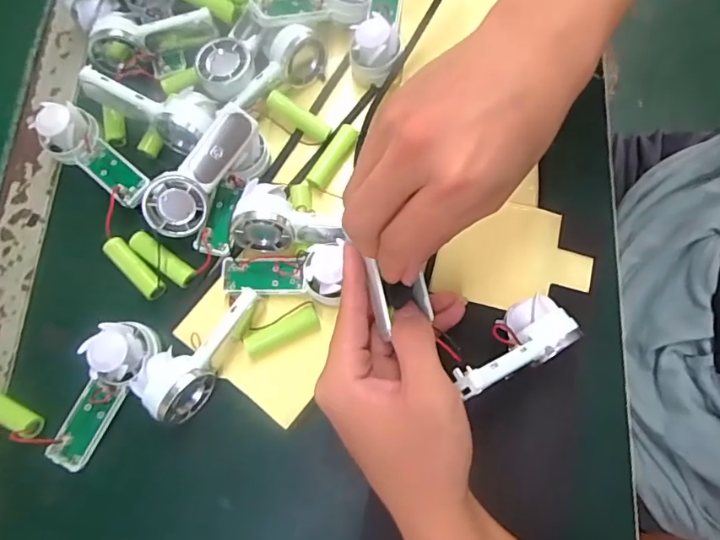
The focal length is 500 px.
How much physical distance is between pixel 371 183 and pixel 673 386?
12.31 inches

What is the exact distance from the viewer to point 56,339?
0.332 m

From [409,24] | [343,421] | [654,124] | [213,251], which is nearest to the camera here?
[343,421]

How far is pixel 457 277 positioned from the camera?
328 mm

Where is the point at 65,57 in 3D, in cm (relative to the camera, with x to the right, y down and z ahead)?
(-23.4, -16.9, 39.4)

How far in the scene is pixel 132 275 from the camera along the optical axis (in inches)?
13.11

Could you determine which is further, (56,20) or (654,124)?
(654,124)

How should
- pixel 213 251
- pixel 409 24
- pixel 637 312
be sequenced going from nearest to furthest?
pixel 213 251
pixel 409 24
pixel 637 312

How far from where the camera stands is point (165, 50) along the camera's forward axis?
1.217ft

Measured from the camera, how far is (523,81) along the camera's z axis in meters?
0.215

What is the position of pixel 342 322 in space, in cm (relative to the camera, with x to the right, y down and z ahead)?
(-1.0, 2.9, 27.0)

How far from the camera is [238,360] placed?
32.4cm

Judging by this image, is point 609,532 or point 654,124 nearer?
point 609,532

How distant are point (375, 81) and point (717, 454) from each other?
374mm

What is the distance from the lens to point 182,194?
31.9cm

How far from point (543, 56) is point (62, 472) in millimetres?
352

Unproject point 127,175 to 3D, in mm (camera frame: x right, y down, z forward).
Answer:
(-164, -67, 350)

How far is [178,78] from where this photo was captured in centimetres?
37.0

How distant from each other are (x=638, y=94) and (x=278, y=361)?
3.838 feet

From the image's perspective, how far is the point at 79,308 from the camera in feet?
1.110

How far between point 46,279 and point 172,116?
0.480 ft

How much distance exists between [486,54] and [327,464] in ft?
0.803

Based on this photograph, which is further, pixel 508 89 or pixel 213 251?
pixel 213 251
